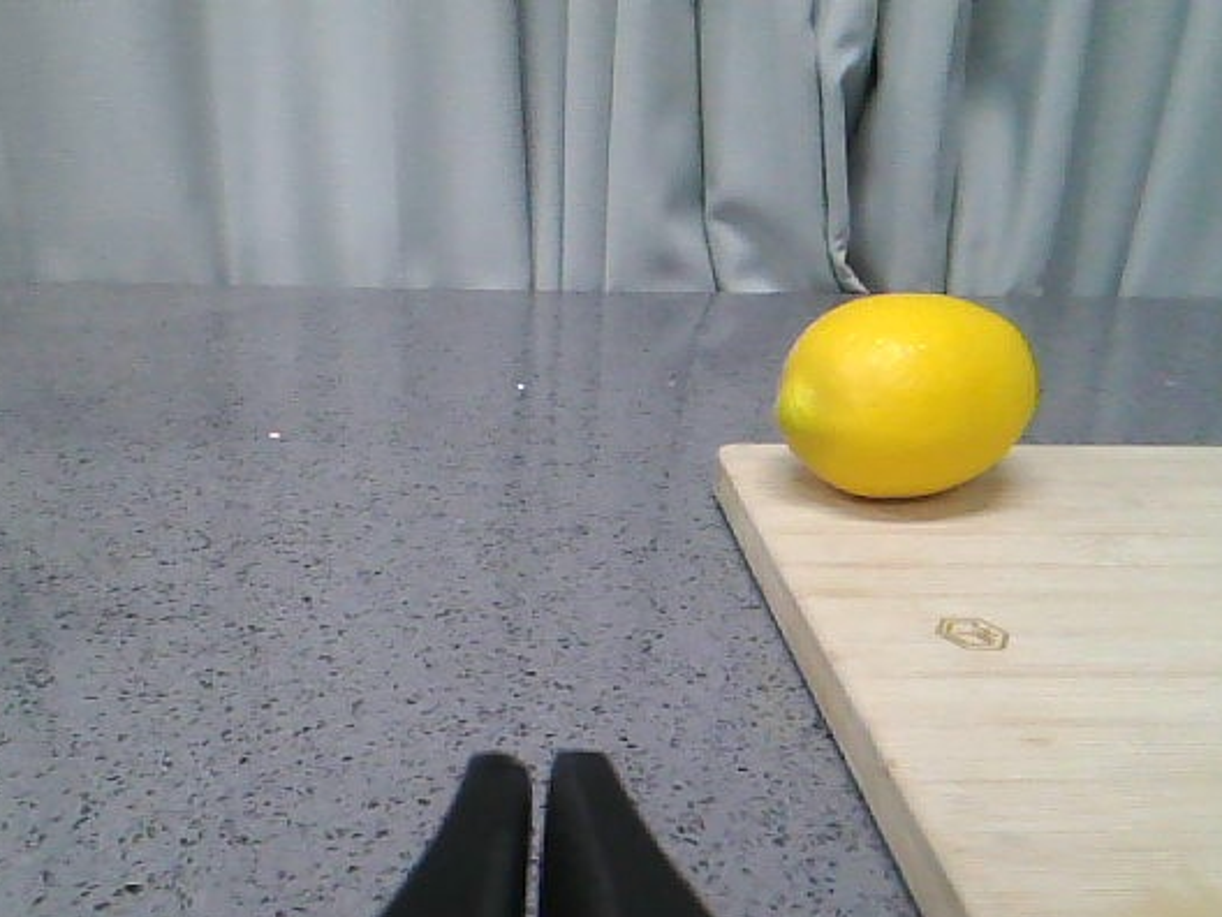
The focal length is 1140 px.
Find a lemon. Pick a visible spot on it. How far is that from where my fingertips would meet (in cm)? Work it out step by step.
Where the fingertips would meet: at (536, 833), depth ≈ 11.6 cm
Lemon: at (910, 392), depth ≈ 33.5 cm
Ahead = object depth − fingertip depth = 33.5 − 11.6 = 21.9 cm
Right of the fingertips ≈ 10.9 cm
Down from the fingertips ≈ -6.7 cm
Straight-line distance = √(ahead² + right² + down²) = √(21.9² + 10.9² + (-6.7)²) = 25.4 cm
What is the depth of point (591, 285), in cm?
72.3
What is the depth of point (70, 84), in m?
0.66
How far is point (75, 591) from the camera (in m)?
0.34
